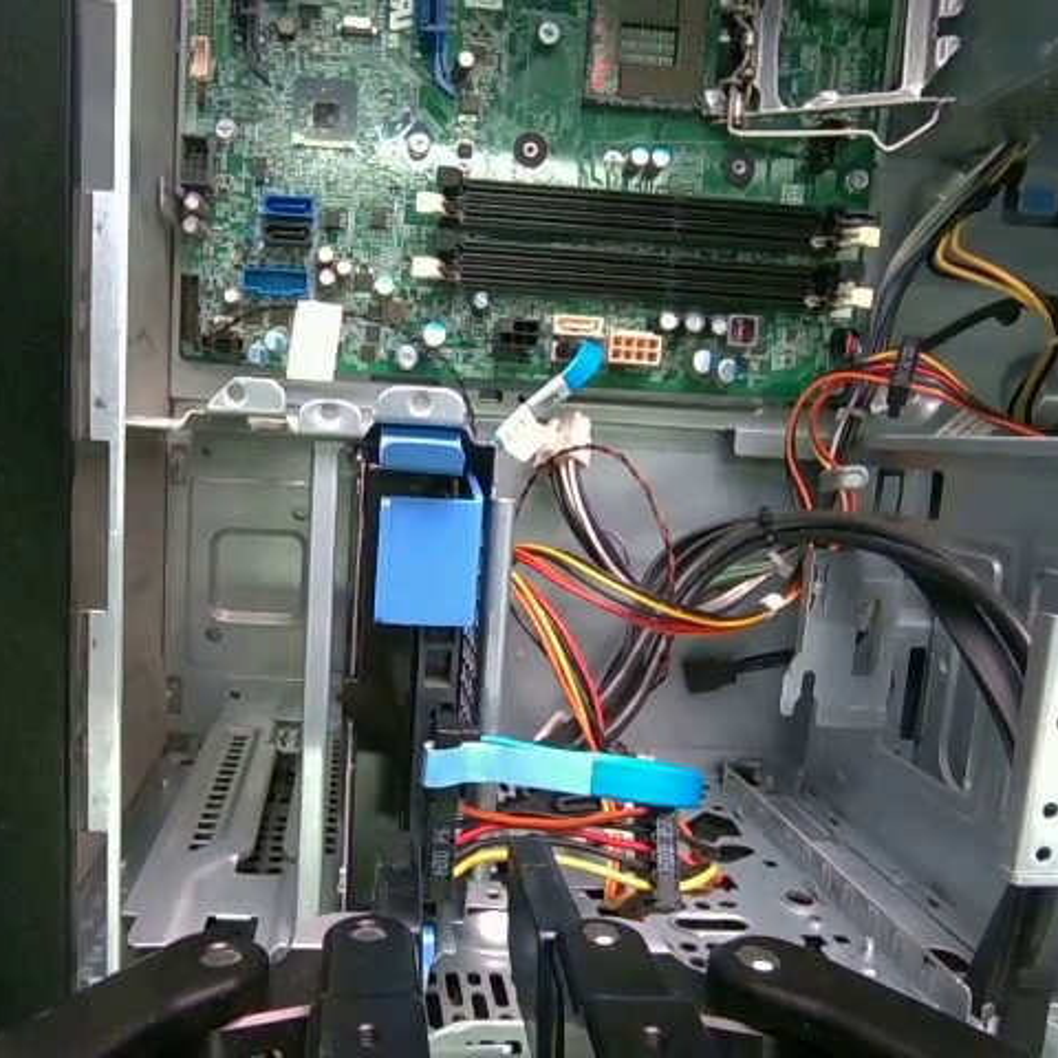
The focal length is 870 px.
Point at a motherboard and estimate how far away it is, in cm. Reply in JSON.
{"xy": [505, 177], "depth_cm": 30.4}
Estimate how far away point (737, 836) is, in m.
0.300
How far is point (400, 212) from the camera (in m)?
0.304
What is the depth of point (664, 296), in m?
0.306
